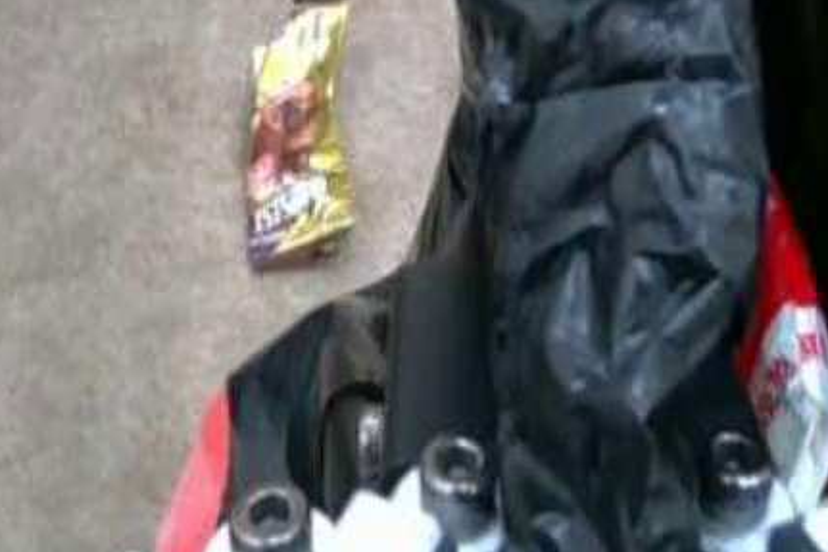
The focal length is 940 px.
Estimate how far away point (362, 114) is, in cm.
72.4
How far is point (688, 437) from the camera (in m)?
0.097
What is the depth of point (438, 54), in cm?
78.0
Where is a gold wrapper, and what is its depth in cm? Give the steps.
Pixel: (298, 129)
Edge pixels: (249, 129), (345, 127)
Apparent span = √((345 - 249)² + (129 - 127)²) = 96 px
Physical span ≈ 6.9 cm
Depth = focal length · physical span / apparent span = 940 · 6.9 / 96 = 67.6 cm
